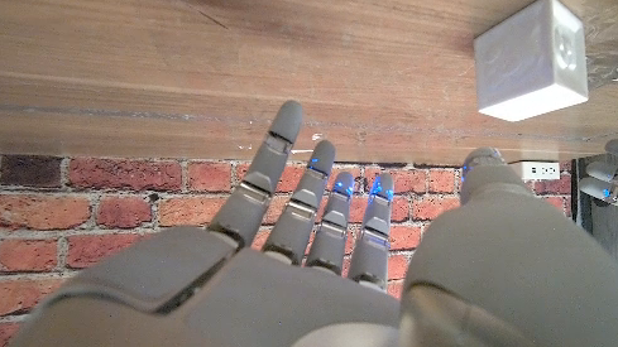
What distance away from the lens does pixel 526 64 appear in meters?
0.178

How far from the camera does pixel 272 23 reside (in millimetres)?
208

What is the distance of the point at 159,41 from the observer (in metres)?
0.232

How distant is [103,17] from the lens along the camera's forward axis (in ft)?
0.688

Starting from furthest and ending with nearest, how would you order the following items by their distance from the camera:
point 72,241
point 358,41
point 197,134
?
point 72,241
point 197,134
point 358,41

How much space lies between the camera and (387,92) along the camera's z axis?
1.009 ft

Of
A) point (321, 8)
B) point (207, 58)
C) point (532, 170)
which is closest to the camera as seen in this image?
point (321, 8)

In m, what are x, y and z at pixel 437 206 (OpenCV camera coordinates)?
(0.350, 0.082, 0.711)

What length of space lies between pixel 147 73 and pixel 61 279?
0.498m

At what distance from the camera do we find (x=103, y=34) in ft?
0.745

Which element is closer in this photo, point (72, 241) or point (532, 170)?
point (72, 241)

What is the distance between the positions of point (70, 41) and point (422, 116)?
14.11 inches

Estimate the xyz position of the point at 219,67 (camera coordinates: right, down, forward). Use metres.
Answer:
(-0.075, -0.084, 0.267)

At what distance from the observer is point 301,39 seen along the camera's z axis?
0.223 metres

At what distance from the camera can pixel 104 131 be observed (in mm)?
451

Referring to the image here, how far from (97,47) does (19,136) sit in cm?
33.9

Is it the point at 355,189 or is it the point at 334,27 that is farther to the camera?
the point at 355,189

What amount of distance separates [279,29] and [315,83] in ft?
0.274

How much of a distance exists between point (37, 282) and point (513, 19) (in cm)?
78.3

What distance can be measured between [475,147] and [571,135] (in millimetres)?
164

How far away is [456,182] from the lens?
729 mm

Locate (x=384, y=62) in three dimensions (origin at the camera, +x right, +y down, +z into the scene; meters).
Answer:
(0.069, -0.090, 0.250)

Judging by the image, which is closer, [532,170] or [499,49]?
[499,49]
